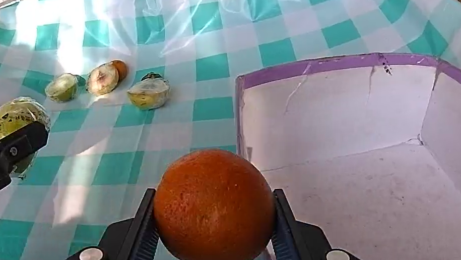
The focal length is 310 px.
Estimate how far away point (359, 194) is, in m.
0.285
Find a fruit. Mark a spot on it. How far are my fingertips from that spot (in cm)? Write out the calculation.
Where the fingertips would meet: pixel (216, 207), depth ~ 12.9 cm
Fruit: pixel (213, 202), depth ~ 9.5 cm
Forward = object depth - fingertip depth = 9.5 - 12.9 = -3.4 cm
Right of the fingertips ~ -0.1 cm
Down from the fingertips ~ -1.1 cm
Distance = sqrt(forward**2 + right**2 + down**2) = sqrt((-3.4)**2 + (-0.1)**2 + (-1.1)**2) = 3.6 cm
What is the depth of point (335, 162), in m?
0.325
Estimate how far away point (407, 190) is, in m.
0.277
